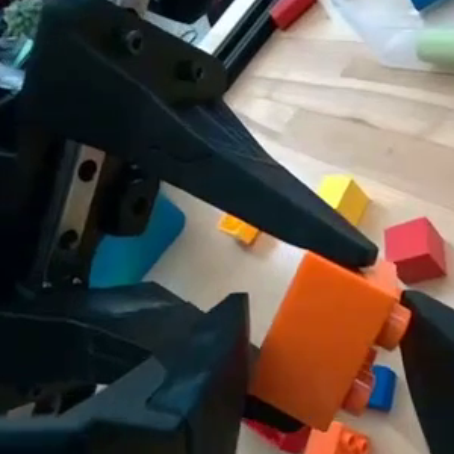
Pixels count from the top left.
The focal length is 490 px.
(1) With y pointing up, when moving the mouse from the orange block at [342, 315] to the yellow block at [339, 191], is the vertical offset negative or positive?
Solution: positive
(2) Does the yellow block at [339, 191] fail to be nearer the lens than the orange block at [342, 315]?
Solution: yes
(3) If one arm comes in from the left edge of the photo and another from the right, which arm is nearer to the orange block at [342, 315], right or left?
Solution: right
